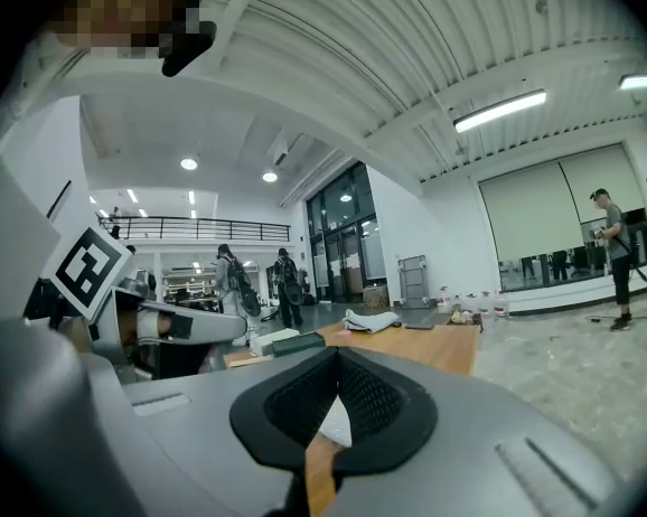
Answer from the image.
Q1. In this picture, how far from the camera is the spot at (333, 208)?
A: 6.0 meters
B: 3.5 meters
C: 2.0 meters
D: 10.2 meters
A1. A

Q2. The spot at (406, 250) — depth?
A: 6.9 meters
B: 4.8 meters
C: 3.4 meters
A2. C

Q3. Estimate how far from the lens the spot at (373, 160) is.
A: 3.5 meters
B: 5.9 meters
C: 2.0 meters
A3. C

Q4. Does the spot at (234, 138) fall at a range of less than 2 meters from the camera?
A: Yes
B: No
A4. B

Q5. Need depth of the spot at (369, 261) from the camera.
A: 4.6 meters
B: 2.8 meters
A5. A

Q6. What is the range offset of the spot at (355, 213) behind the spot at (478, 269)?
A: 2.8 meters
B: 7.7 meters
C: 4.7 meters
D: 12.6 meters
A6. A

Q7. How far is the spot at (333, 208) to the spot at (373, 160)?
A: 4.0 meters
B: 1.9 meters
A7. A

